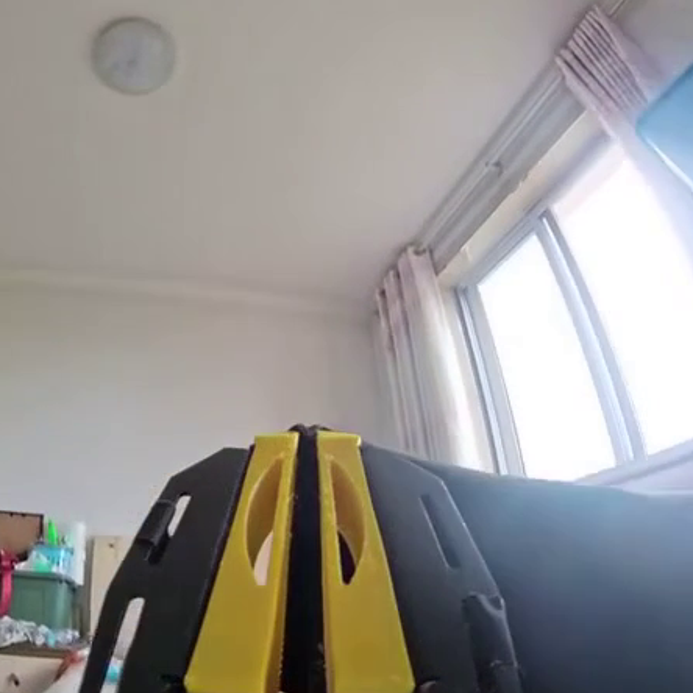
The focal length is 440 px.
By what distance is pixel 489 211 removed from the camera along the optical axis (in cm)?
350.0

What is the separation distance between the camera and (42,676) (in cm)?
147.7

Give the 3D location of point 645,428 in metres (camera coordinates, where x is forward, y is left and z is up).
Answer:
(2.198, -1.741, -0.398)

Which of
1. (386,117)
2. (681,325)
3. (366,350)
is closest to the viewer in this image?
(681,325)

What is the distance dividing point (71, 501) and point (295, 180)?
2.926 m

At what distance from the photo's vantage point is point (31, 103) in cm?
227.1

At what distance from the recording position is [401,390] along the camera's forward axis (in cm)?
380.8

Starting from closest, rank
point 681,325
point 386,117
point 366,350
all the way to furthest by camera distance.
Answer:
point 681,325, point 386,117, point 366,350

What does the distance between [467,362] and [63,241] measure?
357.0 centimetres

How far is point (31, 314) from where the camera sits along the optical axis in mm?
3177

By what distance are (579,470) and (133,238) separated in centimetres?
379.6

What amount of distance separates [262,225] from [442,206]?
1.540m

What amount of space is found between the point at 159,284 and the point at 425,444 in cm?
273.5

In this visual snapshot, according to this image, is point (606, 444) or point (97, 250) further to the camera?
point (97, 250)

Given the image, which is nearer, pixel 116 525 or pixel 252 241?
pixel 116 525

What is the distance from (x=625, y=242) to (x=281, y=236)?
2.612m

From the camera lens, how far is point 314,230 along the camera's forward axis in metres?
3.735

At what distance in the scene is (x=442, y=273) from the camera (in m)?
3.902

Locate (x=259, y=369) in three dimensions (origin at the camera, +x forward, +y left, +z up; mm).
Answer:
(3760, 749, -186)

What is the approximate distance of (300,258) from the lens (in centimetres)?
394.4

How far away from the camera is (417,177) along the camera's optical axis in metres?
3.475

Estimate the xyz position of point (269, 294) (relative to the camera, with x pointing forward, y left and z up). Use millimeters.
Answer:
(4211, 736, 517)

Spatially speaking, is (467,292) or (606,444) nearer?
(606,444)
